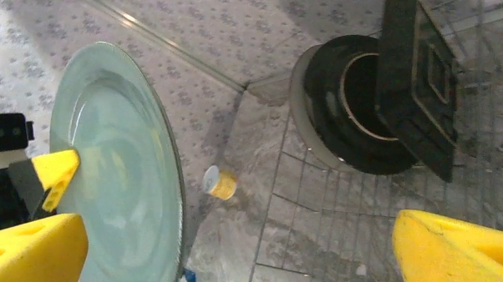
* **forward gripper travel left to the round plate near x=124, y=190:** 14.2 cm
* **the round plate near x=124, y=190 left or right of hand:** left
